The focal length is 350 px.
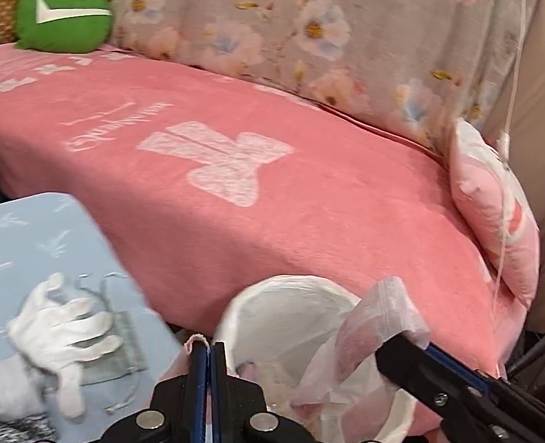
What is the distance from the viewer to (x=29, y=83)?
0.639 metres

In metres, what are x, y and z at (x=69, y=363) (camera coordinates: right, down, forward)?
(-0.174, 0.121, 0.247)

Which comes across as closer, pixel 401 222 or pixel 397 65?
pixel 401 222

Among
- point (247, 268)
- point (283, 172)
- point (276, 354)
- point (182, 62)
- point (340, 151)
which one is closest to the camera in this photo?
point (247, 268)

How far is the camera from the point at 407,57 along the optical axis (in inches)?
33.31

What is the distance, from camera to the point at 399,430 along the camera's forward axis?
0.308 meters

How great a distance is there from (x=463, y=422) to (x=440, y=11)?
0.999 metres

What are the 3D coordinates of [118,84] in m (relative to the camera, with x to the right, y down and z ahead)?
(-0.361, -0.349, 0.754)

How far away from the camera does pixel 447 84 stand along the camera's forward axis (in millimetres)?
852

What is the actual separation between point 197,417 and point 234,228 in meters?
0.387

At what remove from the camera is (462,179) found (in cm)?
64.3

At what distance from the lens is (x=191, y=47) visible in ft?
3.340

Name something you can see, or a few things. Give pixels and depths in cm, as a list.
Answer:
- pink blanket (260, 232): 46.2 cm

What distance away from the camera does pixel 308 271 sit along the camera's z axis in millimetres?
455

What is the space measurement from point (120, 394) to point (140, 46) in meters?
1.140

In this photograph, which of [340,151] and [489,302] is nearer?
[489,302]

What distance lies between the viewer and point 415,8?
0.759m

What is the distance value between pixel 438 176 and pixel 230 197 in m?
0.656
